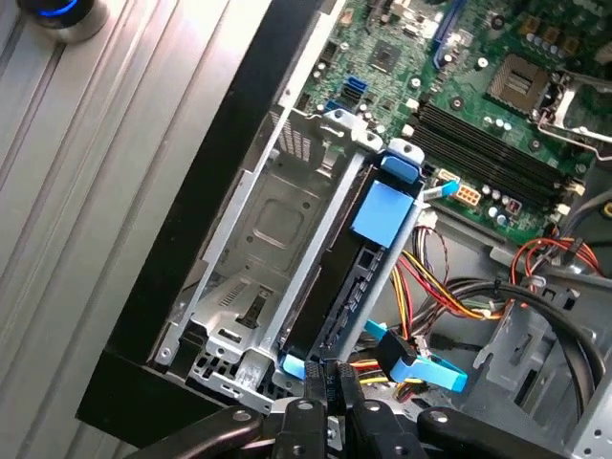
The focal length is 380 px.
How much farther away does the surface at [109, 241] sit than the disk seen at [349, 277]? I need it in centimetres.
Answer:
15.5 centimeters
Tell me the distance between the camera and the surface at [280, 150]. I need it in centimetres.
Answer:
31.7 centimeters
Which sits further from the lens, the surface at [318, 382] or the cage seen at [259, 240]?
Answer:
the cage seen at [259, 240]
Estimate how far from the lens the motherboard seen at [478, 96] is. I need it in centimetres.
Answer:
31.3 centimeters
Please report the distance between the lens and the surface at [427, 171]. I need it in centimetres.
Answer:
30.8 centimeters
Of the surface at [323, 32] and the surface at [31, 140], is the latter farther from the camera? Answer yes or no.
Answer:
yes
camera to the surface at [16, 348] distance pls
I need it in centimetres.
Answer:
34.0 centimeters
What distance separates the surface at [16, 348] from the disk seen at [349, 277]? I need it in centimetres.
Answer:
33.6 centimeters
